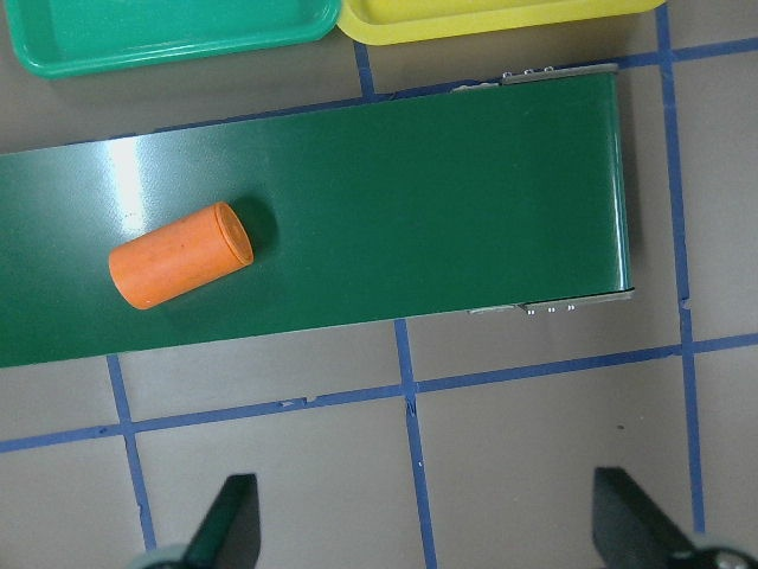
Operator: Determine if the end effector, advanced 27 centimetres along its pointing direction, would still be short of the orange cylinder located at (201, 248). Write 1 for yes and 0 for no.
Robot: 0
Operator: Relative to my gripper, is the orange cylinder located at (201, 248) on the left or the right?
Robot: Left, no doubt.
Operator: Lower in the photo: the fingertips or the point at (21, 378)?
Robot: In the photo, the fingertips appear lower than the point at (21, 378).
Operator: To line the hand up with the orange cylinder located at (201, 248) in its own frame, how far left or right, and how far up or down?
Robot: It's 13.0 centimetres to the left and 5.9 centimetres up in the gripper's frame.
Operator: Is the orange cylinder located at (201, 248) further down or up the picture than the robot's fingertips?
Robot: In the picture, the orange cylinder located at (201, 248) appears further up.
